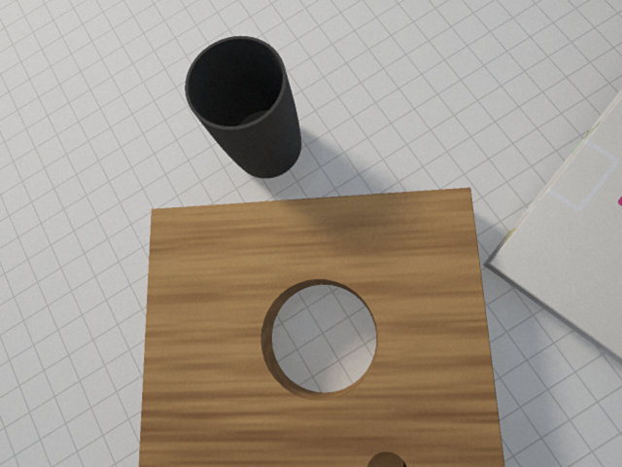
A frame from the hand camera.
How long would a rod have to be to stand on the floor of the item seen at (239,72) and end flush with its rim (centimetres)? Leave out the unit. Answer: 4.7
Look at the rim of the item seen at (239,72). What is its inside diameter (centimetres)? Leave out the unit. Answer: 3.3
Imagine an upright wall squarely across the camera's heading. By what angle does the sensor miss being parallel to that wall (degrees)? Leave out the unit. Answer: 76
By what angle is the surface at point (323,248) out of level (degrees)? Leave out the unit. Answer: 0
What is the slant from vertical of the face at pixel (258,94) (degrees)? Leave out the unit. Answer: 3
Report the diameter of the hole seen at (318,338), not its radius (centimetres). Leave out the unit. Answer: 4.2
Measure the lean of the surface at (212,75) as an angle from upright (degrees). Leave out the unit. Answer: 0
